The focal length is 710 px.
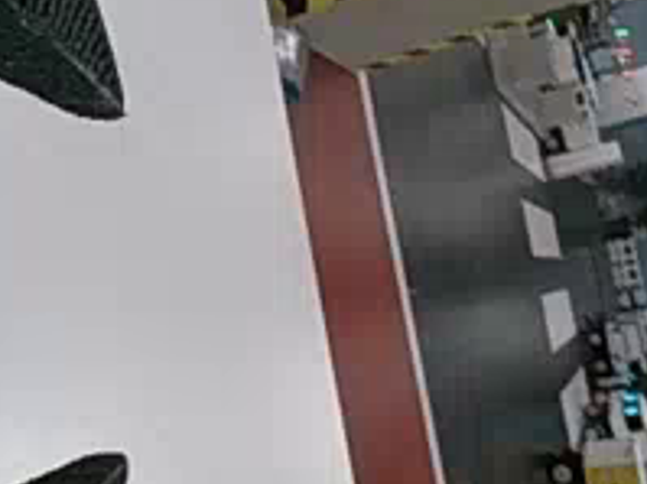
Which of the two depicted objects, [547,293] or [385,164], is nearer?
[385,164]

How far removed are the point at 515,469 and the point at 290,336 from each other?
410.8 cm

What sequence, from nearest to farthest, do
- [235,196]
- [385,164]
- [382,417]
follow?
[235,196]
[382,417]
[385,164]

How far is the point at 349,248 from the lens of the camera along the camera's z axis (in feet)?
9.12

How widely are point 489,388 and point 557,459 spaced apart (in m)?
1.50

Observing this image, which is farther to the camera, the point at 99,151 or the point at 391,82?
the point at 391,82

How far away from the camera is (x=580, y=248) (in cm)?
1007.2

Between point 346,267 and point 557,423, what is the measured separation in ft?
12.76

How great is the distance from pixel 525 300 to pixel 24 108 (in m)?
5.60

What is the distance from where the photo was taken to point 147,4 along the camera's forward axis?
1.615 feet

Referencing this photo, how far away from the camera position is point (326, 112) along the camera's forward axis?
9.521 ft

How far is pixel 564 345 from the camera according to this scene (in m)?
7.00

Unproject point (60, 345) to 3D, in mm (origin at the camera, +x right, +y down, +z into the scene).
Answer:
(-129, 52, 363)

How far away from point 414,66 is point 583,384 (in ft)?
16.05

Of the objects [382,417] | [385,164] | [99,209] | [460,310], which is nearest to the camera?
[99,209]

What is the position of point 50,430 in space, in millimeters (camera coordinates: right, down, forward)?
(-129, 90, 345)

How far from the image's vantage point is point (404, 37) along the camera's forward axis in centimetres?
279.5

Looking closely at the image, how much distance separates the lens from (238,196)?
1.759ft

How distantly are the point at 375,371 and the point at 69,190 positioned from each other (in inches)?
95.68

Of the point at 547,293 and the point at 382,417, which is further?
the point at 547,293

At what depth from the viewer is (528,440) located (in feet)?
15.42

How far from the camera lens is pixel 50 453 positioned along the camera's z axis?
0.34 metres

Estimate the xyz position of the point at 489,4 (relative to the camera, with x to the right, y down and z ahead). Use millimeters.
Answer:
(621, -880, 2619)
